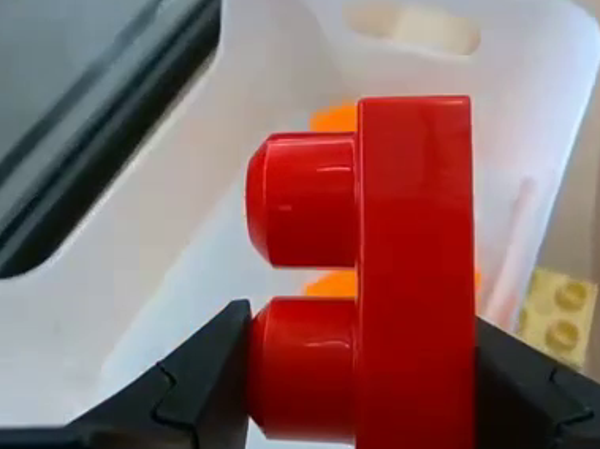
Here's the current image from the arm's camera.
Q1. Guess how far the red block at column 394, row 283 is from the lens.
A1. Its depth is about 8.1 cm.

Q2. What's the spatial distance between the white tub at column 102, row 321 and the red block at column 394, row 283?
A2. I get 14.1 cm.

Q3. Between point column 311, row 242 and the white tub at column 102, row 321, which is at greater depth?
A3. The white tub at column 102, row 321 is the farther one.

Q4. Estimate the camera's range to point column 442, row 309.
A4. I'd say 8.0 cm.

Q5. When you look at this picture and think about how far things are from the camera, which would you say is nearer, point column 124, row 201 or point column 304, row 144?
A5. Point column 304, row 144 is closer.

Q6. Which of point column 353, row 95 and point column 70, row 30 is the camera farther from?
A6. Point column 70, row 30, I'd say.

Q7. If you measured straight from point column 353, row 95 to point column 70, row 30 with a ruler, what would you get?
A7. That's roughly 190.0 cm.

Q8. Let me know the depth of point column 27, row 48.
A8. That's 178.7 cm.

